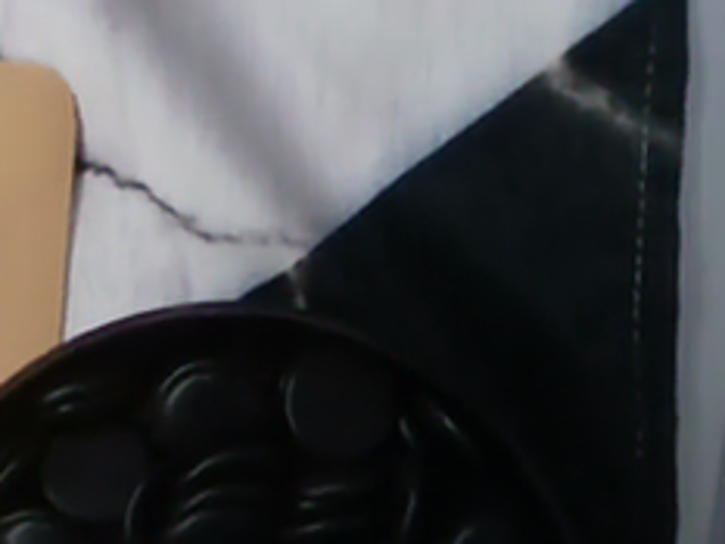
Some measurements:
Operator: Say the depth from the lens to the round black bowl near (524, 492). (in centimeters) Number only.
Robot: 25.4
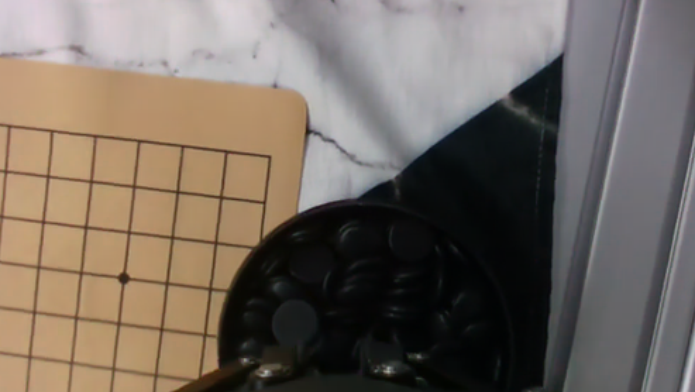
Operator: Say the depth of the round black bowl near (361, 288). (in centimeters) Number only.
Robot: 28.7
